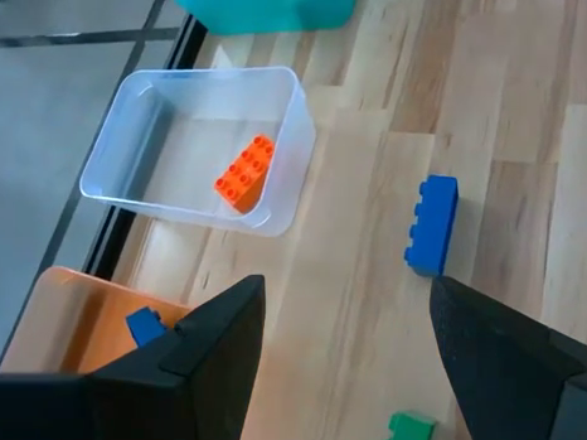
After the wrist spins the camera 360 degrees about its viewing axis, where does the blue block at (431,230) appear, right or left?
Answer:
right
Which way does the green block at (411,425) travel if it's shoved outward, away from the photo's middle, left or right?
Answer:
right
